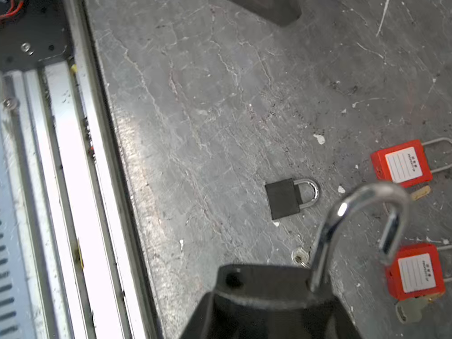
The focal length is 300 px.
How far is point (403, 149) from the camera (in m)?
0.29
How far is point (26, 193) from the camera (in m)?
0.28
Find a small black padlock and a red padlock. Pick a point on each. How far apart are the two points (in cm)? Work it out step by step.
Small black padlock: pixel (284, 194), depth ≈ 28.6 cm
Red padlock: pixel (401, 164), depth ≈ 29.0 cm
Offset in the image plane ≈ 11.5 cm
Depth offset = 29.0 - 28.6 = 0.4 cm
Straight-line distance = √(offset in the image plane² + depth offset²) = √(11.5² + 0.4²) = 11.5 cm
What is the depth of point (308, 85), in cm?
32.0
